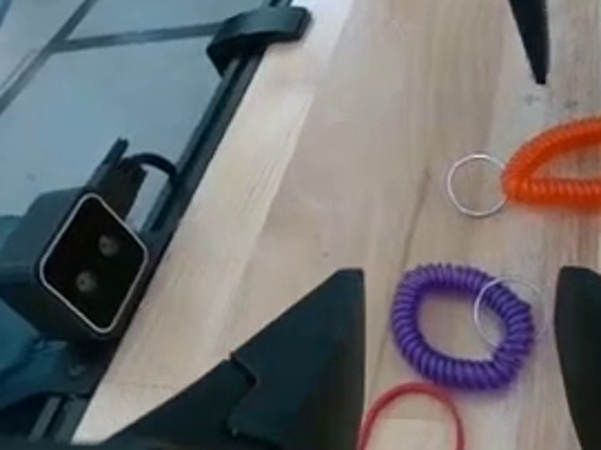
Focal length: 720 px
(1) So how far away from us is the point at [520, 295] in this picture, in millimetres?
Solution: 248 millimetres.
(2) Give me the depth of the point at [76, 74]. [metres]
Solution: 2.186 metres.
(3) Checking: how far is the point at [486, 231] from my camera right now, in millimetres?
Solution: 272 millimetres.
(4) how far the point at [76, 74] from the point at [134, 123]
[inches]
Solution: 16.0 inches.
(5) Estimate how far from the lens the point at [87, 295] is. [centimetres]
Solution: 28.5 centimetres.
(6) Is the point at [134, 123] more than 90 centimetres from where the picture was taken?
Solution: Yes.
